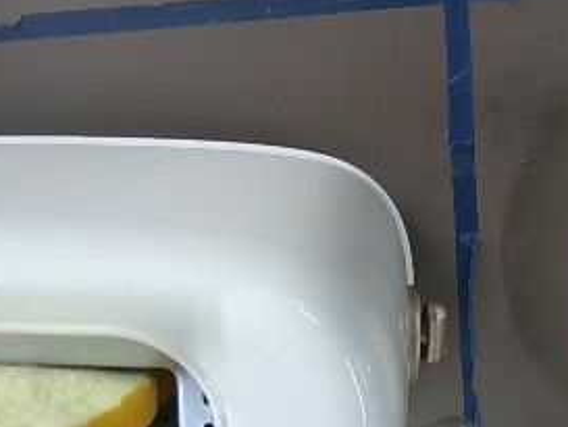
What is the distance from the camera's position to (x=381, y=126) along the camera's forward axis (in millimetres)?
400

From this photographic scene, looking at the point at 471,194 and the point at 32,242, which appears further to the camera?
the point at 471,194

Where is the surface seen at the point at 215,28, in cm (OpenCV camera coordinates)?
(-2.7, -7.5, 39.8)

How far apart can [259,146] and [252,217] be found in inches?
3.97

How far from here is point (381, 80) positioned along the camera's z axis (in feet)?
1.30

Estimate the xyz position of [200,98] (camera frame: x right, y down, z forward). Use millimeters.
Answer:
(-34, -47, 406)

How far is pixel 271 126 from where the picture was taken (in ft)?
1.33

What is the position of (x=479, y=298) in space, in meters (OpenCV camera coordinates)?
(0.086, 0.037, 0.414)

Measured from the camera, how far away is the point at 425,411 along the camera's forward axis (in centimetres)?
43.1

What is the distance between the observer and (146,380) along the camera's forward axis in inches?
10.62

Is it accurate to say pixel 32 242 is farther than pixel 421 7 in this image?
No

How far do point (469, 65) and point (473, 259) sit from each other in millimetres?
83

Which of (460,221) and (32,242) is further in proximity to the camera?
(460,221)

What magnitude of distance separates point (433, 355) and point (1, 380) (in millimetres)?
179

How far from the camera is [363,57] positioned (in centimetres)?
39.4

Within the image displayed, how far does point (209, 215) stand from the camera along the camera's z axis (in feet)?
0.99

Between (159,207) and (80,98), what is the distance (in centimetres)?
11.9

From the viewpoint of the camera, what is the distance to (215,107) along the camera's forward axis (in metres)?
0.41

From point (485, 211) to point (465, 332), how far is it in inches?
2.21

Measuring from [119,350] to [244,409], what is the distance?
3.7 centimetres

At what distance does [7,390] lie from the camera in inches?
9.73
